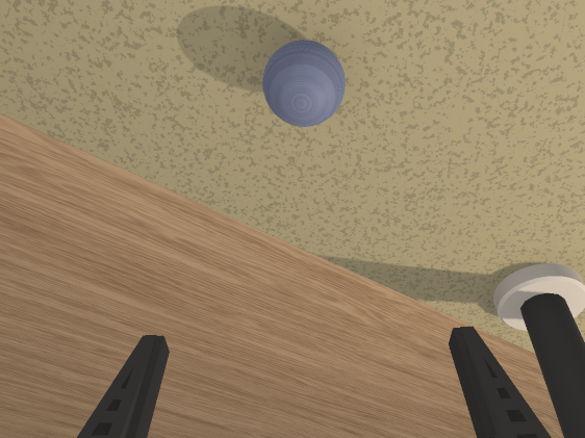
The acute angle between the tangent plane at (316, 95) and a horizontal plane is 23 degrees.
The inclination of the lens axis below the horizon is 49 degrees.
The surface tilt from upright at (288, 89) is 66 degrees.
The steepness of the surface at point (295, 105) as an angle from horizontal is 9 degrees.
